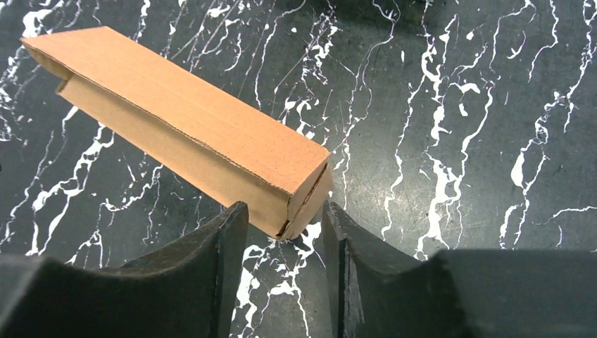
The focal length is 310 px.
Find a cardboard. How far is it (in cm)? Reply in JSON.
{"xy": [241, 156], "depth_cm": 14.3}
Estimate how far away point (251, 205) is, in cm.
16.6
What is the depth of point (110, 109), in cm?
18.9
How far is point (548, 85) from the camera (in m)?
0.25
